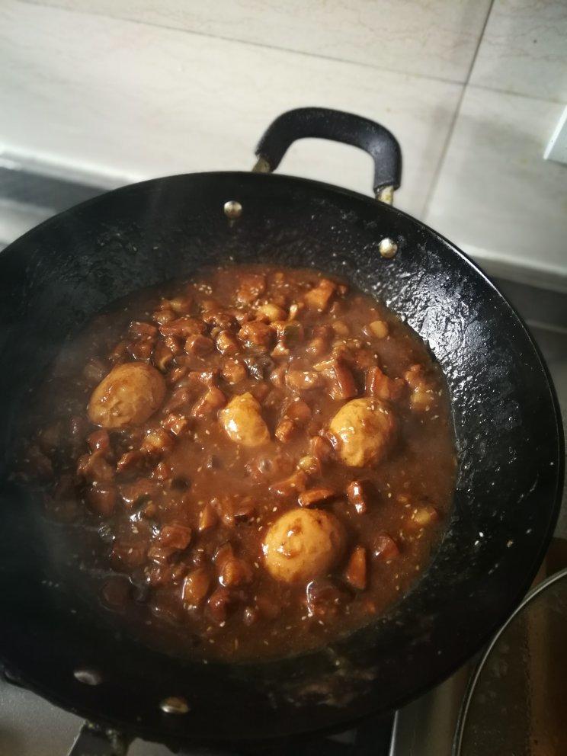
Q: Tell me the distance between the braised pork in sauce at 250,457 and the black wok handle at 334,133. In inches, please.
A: 9.5 in.
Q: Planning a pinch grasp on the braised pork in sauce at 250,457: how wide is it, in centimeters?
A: 26.5 cm.
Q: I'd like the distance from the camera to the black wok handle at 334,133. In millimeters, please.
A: 584 mm.
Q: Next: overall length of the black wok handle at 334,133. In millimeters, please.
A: 96 mm.
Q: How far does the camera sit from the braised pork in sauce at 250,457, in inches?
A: 20.5 in.
